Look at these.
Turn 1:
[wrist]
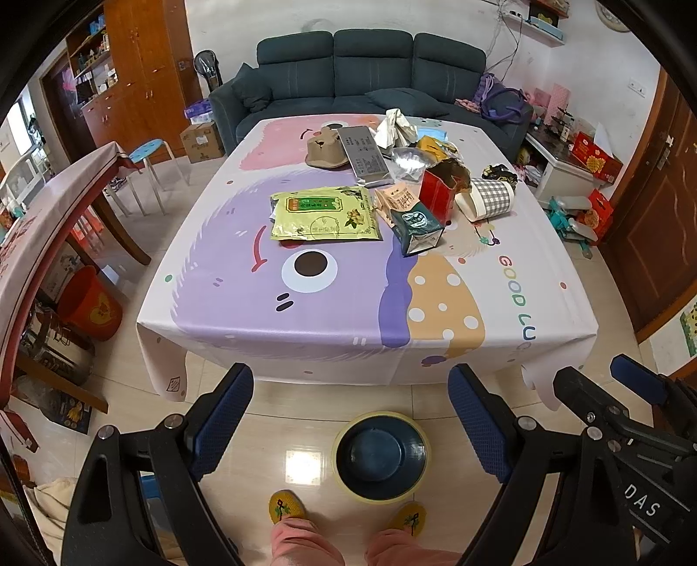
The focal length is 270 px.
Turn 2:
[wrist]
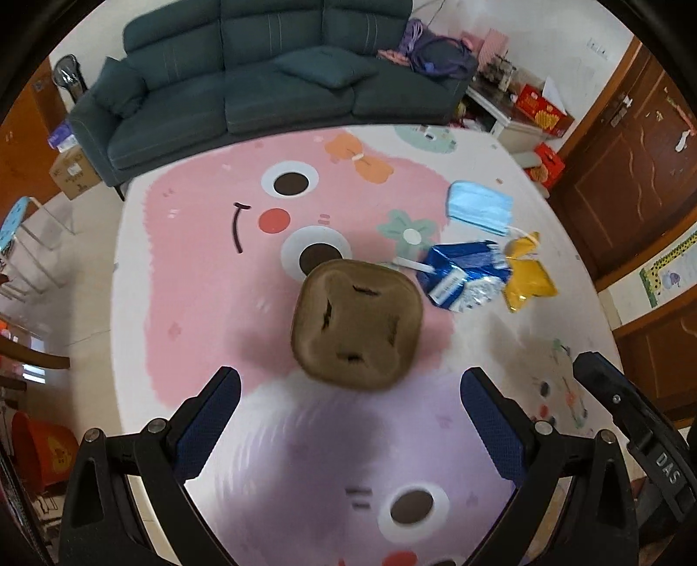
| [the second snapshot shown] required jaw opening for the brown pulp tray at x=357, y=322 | 94 millimetres |
